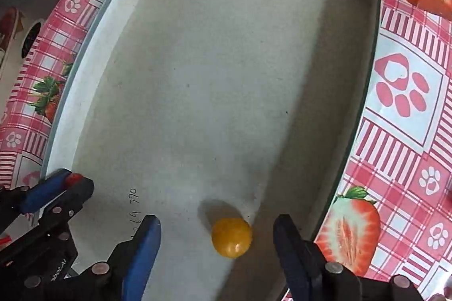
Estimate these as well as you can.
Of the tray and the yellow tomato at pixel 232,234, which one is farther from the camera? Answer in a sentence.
I think the tray.
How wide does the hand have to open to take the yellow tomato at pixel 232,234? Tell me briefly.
2.4 cm
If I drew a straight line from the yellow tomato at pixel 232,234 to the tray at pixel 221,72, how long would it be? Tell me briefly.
Somewhere around 10.7 cm.
